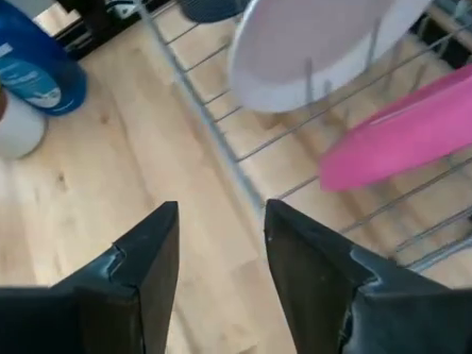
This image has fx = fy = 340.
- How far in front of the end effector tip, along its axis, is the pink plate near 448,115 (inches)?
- 4.2 inches
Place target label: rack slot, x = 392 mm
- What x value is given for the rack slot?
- 392 mm
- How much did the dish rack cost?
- Can't tell from the photo.
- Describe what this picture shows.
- A black two-fingered gripper is over a light wooden surface, beside a wire rack holding dishes, with a bottle and a white container at the left edge.
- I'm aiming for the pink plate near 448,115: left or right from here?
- right
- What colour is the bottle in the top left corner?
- The bottle is blue.
